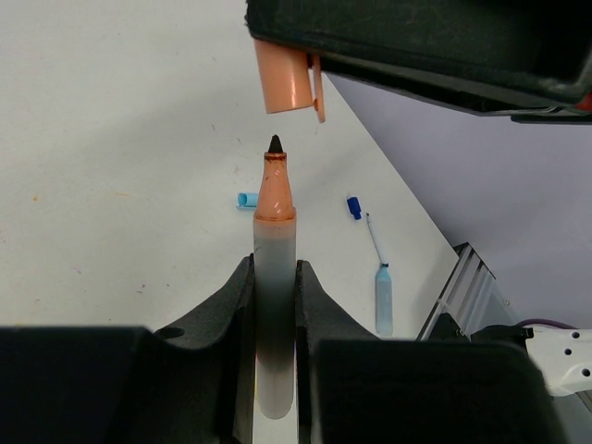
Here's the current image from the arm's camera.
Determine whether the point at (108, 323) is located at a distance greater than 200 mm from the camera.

Yes

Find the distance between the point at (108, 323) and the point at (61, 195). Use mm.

125

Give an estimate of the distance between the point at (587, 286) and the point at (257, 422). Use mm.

599

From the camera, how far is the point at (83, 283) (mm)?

312

